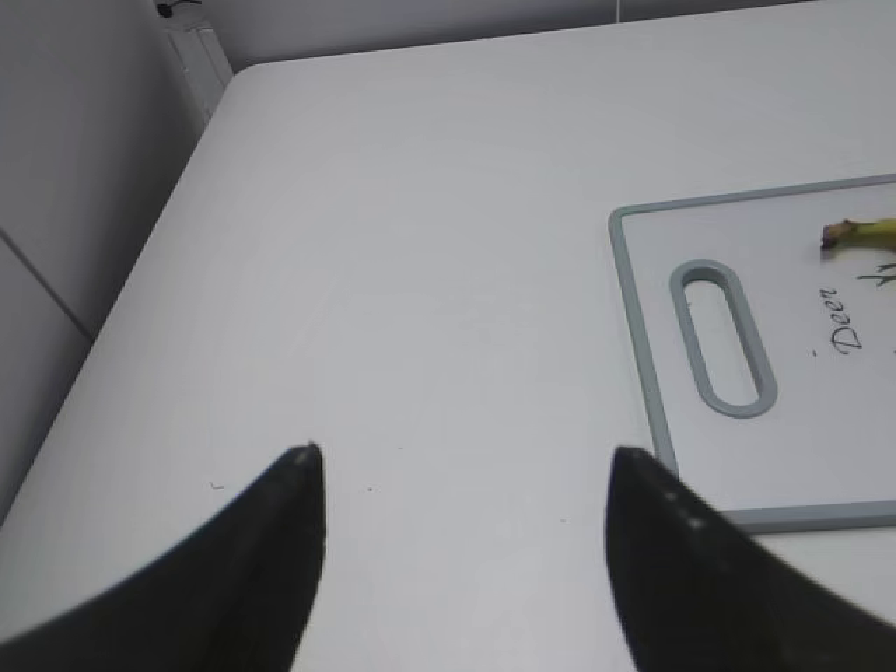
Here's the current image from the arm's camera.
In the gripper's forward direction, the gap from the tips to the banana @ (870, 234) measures 0.301 m.
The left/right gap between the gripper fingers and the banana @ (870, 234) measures 0.243 m right.
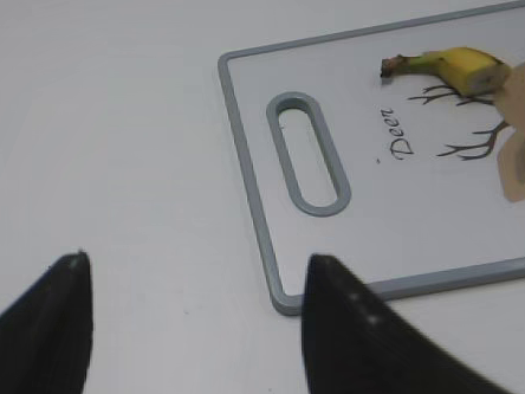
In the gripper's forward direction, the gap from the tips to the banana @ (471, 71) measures 0.298 m.
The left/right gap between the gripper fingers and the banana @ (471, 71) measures 0.193 m right.
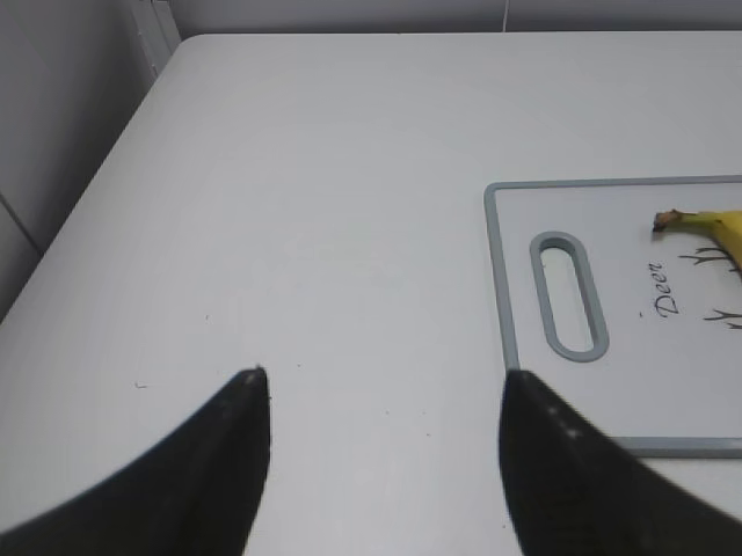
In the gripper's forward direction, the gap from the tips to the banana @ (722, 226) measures 0.292 m.
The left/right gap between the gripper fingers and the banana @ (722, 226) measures 0.244 m right.
